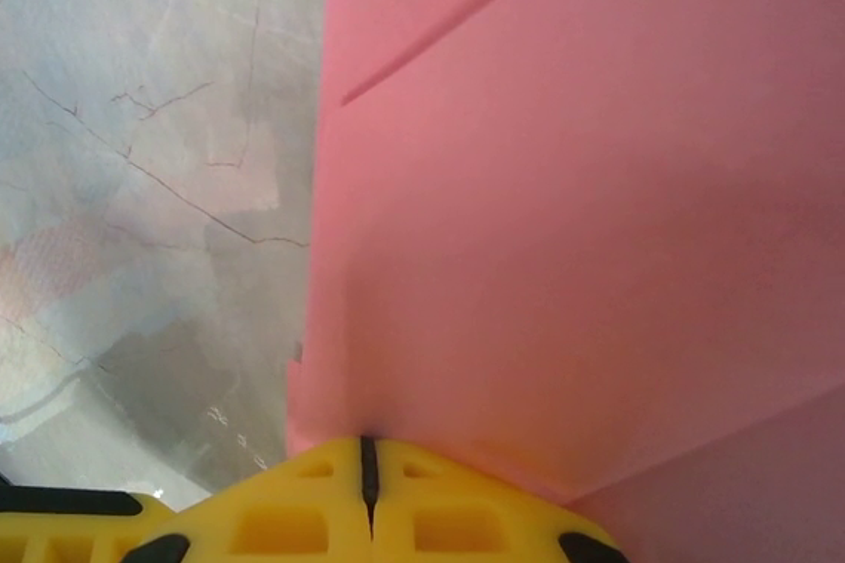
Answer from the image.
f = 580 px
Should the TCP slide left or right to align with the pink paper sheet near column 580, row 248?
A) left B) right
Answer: B
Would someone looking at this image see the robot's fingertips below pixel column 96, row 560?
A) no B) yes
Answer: A
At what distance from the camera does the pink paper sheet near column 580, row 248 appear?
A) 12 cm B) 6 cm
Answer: B
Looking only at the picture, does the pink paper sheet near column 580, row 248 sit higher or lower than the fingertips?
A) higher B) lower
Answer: A
